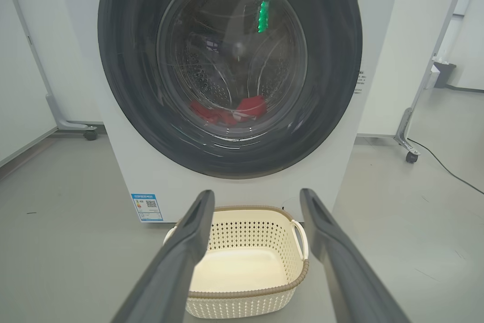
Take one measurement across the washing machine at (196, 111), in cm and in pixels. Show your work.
Real size ≈ 55.0 cm
Opposite edges: (100, 111), (362, 111)
Size in pixels = 362 − 100 = 262 px
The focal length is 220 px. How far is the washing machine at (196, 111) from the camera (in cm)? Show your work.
Distance = focal length × real size ÷ size in pixels = 220 × 55.0 ÷ 262 = 46.2 cm
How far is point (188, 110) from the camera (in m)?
0.47
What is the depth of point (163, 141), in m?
0.45
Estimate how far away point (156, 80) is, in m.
0.42
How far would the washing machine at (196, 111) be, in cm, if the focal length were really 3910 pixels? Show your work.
Distance = focal length × real size ÷ size in pixels = 3910 × 55.0 ÷ 262 = 820.8 cm
